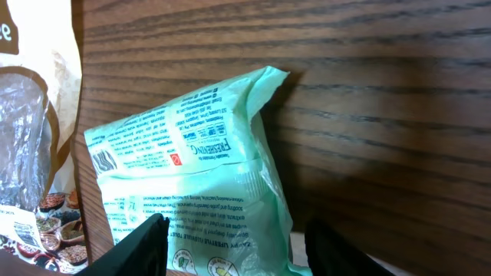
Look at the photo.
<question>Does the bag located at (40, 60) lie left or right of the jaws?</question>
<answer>left</answer>
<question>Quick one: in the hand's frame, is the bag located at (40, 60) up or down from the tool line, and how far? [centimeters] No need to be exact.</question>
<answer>up: 5</answer>
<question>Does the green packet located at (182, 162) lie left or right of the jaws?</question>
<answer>left</answer>
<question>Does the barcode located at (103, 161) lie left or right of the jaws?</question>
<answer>left</answer>
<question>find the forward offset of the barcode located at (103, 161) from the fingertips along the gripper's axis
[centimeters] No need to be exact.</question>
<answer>3</answer>
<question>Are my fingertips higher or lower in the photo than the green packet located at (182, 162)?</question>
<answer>lower</answer>
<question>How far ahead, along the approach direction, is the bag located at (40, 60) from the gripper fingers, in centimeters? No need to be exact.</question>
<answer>9</answer>
